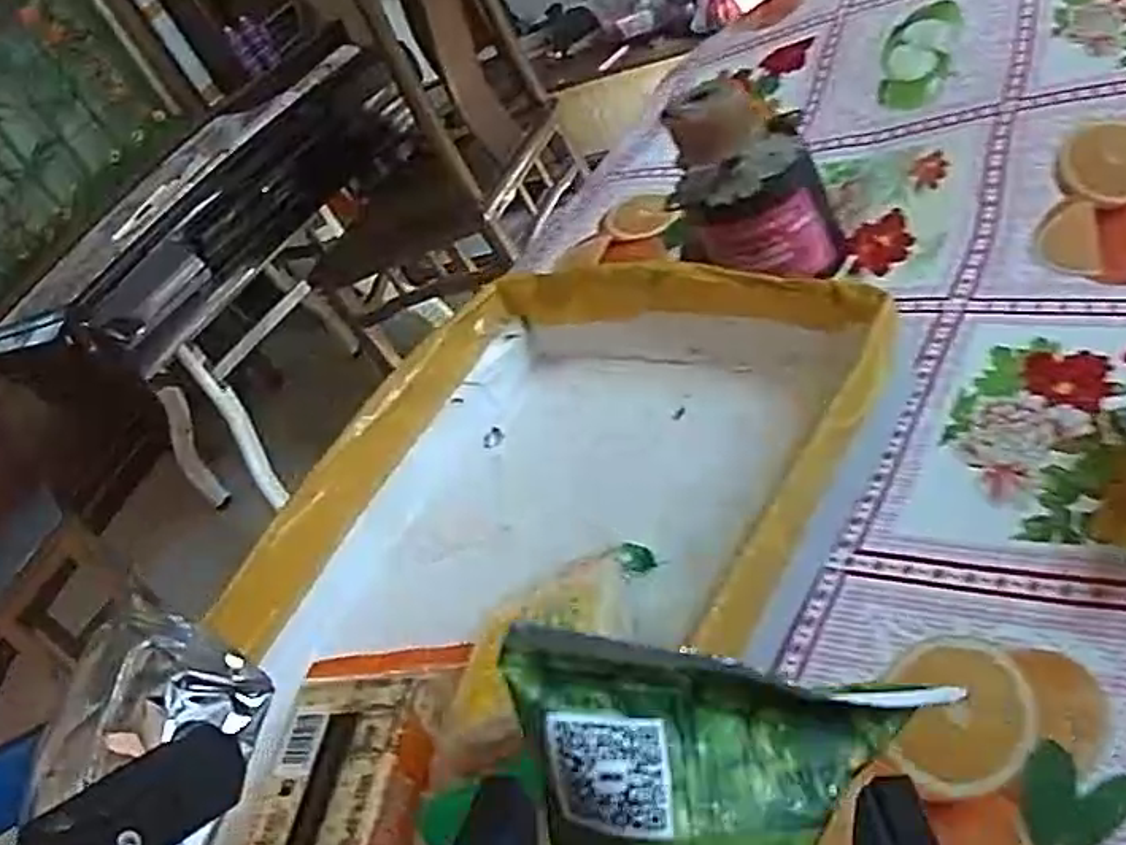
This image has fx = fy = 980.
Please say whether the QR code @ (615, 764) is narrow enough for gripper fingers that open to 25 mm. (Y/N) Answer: Y.
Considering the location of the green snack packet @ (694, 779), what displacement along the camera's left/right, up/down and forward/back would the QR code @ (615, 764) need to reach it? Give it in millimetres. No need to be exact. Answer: Right 9 mm, then down 2 mm, then forward 0 mm.
